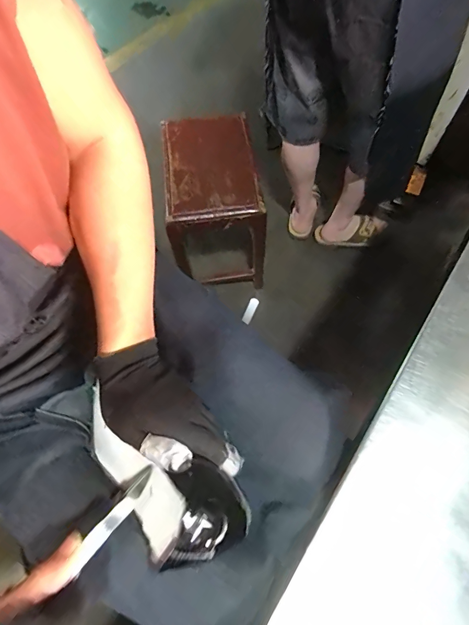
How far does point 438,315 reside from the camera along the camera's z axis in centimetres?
38.9

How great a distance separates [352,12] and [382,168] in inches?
25.88

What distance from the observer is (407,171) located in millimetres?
1130

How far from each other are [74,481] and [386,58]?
834mm

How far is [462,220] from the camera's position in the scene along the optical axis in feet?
3.950

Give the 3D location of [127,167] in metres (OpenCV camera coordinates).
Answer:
(-0.100, -0.136, 0.344)

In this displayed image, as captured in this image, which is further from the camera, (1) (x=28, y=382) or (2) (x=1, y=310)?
(1) (x=28, y=382)

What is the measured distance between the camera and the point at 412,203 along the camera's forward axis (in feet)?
4.163

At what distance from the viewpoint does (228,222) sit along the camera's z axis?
914 millimetres

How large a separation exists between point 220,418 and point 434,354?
0.777 feet

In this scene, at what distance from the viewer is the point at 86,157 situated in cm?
32.7

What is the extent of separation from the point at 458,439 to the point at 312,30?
0.767 m

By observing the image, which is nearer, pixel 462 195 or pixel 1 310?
pixel 1 310

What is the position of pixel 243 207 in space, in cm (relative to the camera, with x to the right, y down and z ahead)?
(2.4, -25.4, 87.0)

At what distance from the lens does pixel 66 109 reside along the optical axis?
1.002 ft

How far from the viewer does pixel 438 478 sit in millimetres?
320

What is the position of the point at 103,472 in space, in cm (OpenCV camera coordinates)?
(-13.5, 16.6, 37.8)

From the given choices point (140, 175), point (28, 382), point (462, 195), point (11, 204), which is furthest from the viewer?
point (462, 195)

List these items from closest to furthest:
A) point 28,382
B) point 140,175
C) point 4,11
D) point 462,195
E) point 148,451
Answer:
point 4,11 < point 148,451 < point 140,175 < point 28,382 < point 462,195

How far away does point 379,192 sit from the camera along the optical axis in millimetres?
1282

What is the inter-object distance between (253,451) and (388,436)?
13.4cm

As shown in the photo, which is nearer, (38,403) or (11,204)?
(11,204)

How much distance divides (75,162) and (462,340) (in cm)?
42.0
